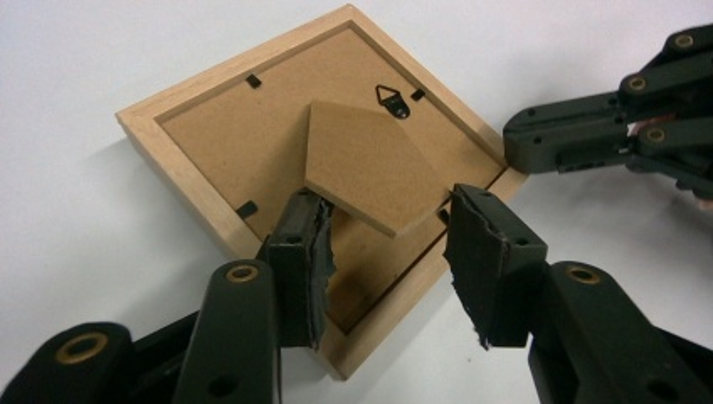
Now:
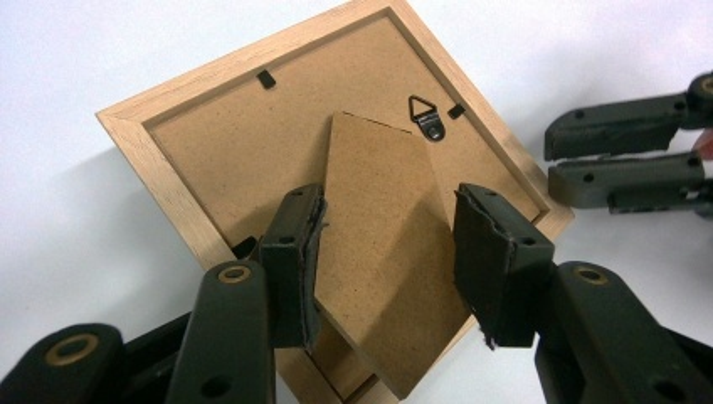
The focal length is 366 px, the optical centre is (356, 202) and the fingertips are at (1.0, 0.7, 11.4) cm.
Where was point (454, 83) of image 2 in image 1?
[414, 73]
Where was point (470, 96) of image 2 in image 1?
[428, 82]
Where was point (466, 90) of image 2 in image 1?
[424, 77]
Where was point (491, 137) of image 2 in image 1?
[451, 112]
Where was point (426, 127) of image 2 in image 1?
[393, 108]
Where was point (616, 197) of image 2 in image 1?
[562, 157]
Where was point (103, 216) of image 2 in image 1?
[121, 190]
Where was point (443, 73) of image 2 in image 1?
[402, 66]
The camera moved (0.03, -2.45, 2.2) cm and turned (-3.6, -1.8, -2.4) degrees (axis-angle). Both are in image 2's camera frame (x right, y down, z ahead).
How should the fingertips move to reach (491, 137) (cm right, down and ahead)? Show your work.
Match in image 1: (451, 112)
Lens distortion: small
With the camera's turn undone = (451, 112) rotated by (3.6, 1.8, 2.4) degrees = (469, 91)
Parallax in y = 91 - 137 = -46 px
Pixels from centre = 91 - 202 = -111 px
Depth = (focal length * move down - pixels from centre * move ahead) / parallax = (366 * (-2.45) - (-111) * 2.2) / (-46) = (-896.7 - (-244.2)) / (-46) = -652.5 / (-46) = 14.2 cm
Right of the camera = (x - centre x) * depth / focal length = (491 - 356) * 14.2 / 366 = 5.2 cm
Down from the camera = (y - centre y) * depth / focal length = (137 - 202) * 14.2 / 366 = -2.5 cm
Offset = (right, down, depth) - fingertips = (5.2, -2.5, 14.2) - (1.0, 0.7, 11.4) = (4.2, -3.2, 2.8) cm
Would the fingertips close on that exact spot? no
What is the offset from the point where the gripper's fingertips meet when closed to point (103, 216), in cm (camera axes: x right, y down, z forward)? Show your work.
Match in image 1: (121, 190)
Lens distortion: small
With the camera's turn undone = (121, 190) rotated by (3.6, 1.8, 2.4) degrees = (137, 158)
Parallax in y = 158 - 216 = -58 px
Pixels from centre = 158 - 202 = -44 px
Depth = (focal length * move down - pixels from centre * move ahead) / parallax = (366 * (-2.45) - (-44) * 2.2) / (-58) = (-896.7 - (-96.8)) / (-58) = -799.9 / (-58) = 13.8 cm
Right of the camera = (x - centre x) * depth / focal length = (103 - 356) * 13.8 / 366 = -9.5 cm
Down from the camera = (y - centre y) * depth / focal length = (216 - 202) * 13.8 / 366 = 0.5 cm
Offset = (right, down, depth) - fingertips = (-9.5, 0.5, 13.8) - (1.0, 0.7, 11.4) = (-10.5, -0.2, 2.4) cm
Would the fingertips close on that exact spot? no
